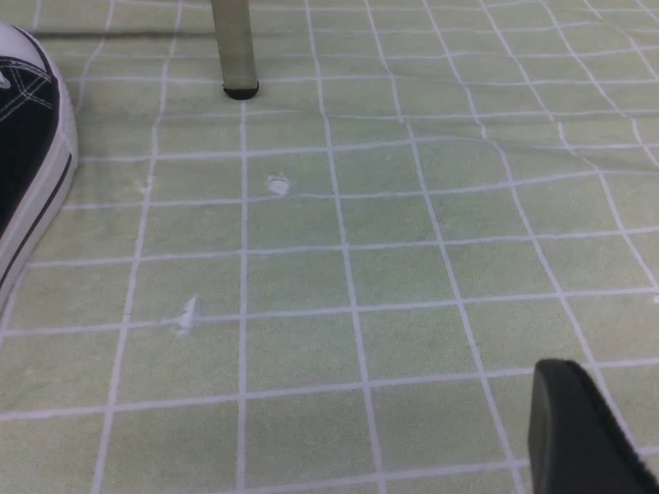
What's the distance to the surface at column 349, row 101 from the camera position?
Approximately 40.1 cm.

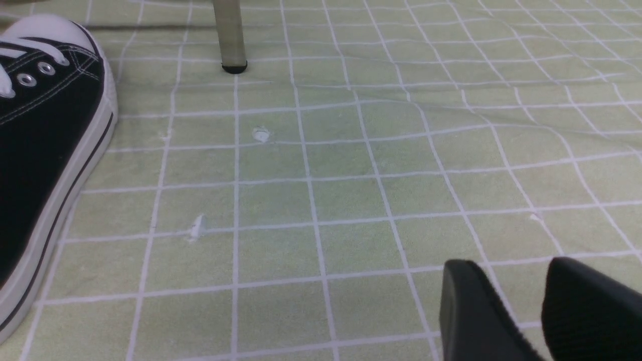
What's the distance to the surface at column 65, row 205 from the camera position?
Approximately 26.9 cm.

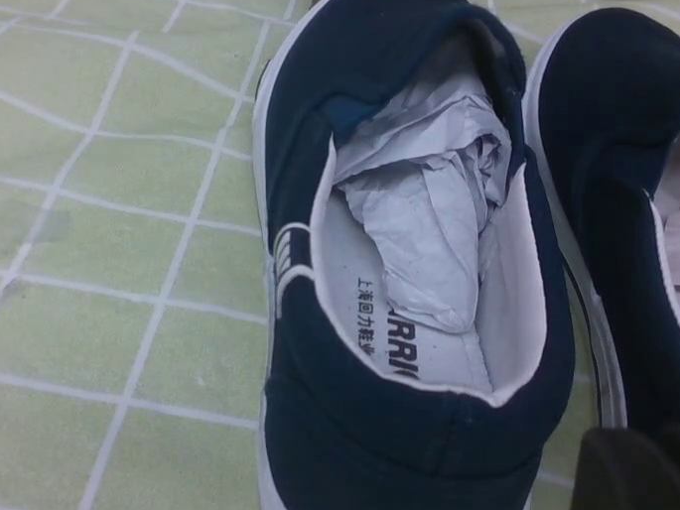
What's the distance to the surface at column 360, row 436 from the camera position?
Approximately 18.0 cm.

